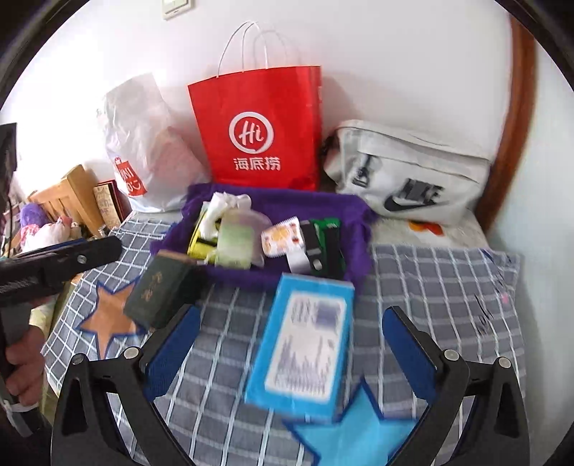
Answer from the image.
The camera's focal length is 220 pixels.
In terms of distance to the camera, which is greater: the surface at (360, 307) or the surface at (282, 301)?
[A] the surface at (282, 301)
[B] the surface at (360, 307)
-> B
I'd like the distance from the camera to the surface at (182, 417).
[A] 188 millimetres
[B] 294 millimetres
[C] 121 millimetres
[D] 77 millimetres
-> A
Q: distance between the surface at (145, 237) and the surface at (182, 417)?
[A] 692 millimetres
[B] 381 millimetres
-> B
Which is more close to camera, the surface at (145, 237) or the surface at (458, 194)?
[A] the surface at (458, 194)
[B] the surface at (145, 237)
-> A
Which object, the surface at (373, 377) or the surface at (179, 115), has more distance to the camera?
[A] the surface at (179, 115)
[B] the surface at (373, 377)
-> A
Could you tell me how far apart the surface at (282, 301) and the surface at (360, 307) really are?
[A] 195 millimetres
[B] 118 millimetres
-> B
